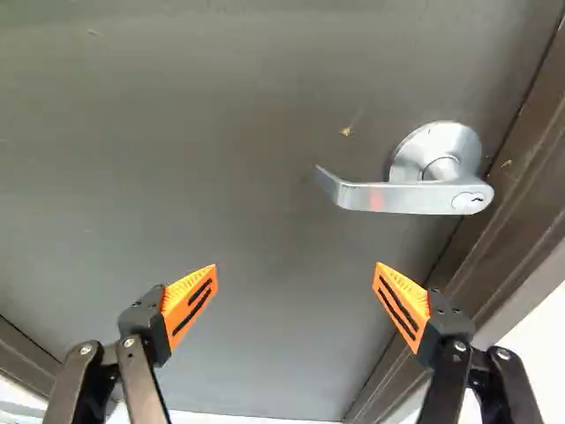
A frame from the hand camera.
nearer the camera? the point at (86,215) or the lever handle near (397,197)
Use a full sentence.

Of the point at (86,215) and the lever handle near (397,197), the one in front from the camera's view is the lever handle near (397,197).

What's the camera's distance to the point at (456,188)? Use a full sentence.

The point at (456,188) is at a depth of 15.8 cm.

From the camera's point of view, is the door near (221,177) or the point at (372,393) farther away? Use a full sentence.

In terms of distance to the camera, between the point at (372,393) and the door near (221,177) the larger belongs to the point at (372,393).

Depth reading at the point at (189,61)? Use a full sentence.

The camera sees the point at (189,61) at a depth of 17.9 cm.

